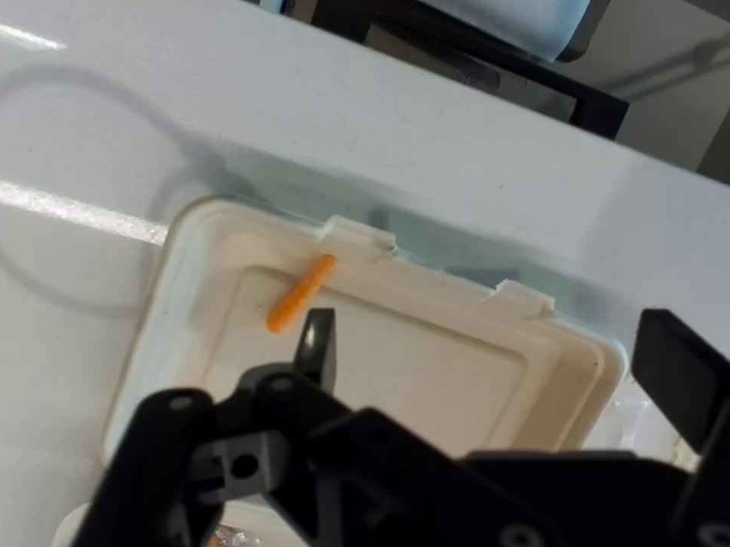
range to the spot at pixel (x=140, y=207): 9.8 in.
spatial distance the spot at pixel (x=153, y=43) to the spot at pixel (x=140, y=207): 2.7 in.
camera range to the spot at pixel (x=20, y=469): 11.6 in.
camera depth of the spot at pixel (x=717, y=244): 11.4 in.
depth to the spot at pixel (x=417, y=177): 10.2 in.
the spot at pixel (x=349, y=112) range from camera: 9.6 in.
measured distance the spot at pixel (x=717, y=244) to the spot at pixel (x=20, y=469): 15.1 in.
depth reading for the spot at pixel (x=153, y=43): 8.9 in.
